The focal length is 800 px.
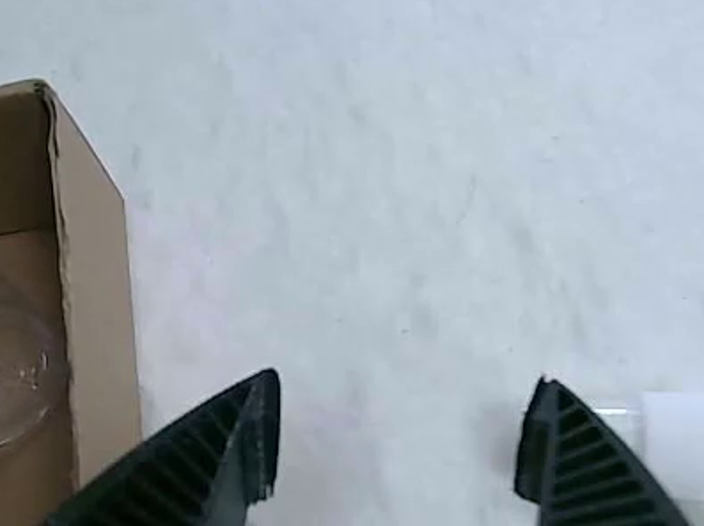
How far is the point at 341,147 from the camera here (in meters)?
0.234

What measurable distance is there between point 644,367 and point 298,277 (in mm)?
90

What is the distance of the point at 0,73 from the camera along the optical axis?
0.853ft

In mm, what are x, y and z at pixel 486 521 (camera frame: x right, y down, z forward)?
(31, 60, 181)

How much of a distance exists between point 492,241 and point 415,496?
0.071m

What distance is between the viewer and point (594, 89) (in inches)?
9.26

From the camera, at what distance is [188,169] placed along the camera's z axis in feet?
0.771

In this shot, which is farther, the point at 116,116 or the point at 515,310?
the point at 116,116

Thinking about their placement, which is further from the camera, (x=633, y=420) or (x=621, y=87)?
(x=621, y=87)

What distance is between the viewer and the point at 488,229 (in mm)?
217

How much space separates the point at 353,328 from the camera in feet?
0.680

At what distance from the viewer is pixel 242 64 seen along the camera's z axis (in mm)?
252

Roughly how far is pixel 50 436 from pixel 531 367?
0.124 metres

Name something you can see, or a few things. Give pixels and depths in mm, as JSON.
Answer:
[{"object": "counter", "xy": [456, 100], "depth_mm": 238}]

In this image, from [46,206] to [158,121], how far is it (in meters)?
0.045

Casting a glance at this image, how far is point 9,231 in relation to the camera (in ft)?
0.745

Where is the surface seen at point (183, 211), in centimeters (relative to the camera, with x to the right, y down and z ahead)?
(-4.8, -1.5, 22.8)
